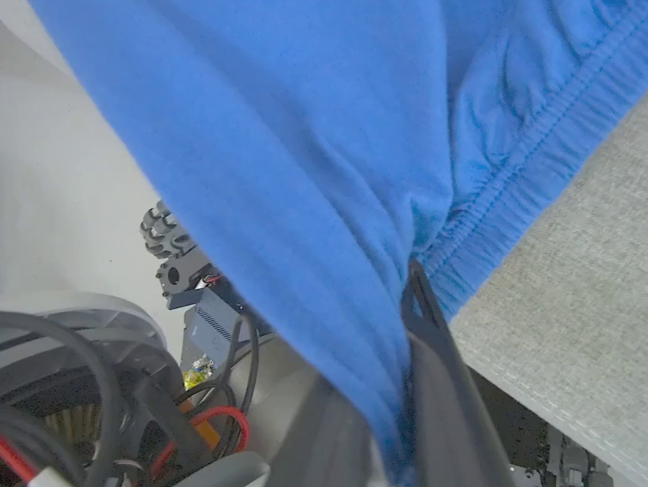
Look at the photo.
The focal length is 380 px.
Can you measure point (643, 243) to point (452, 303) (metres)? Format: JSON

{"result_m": 0.059}

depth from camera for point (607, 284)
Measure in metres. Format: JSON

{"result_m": 0.107}

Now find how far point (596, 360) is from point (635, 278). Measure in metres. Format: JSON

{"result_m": 0.029}

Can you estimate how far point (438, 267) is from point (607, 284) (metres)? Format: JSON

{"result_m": 0.052}

